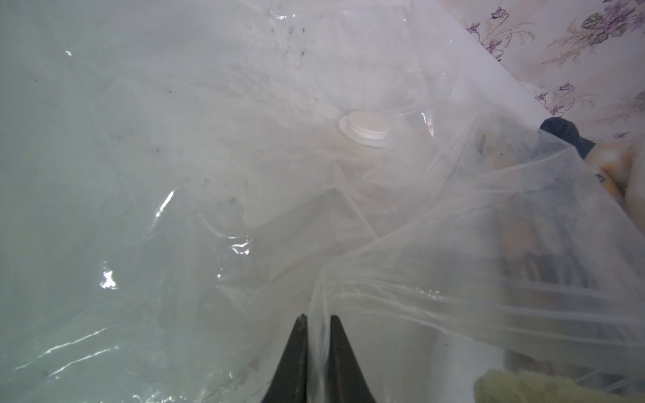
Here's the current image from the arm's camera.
For pointing at the vacuum bag at column 174, row 174, the required shift in the wrist image is up.
Relative to the gripper, the vacuum bag at column 174, row 174 is on the left.
Only counting the approach direction, the vacuum bag at column 174, row 174 is forward of the fingertip plane by 7.6 cm.
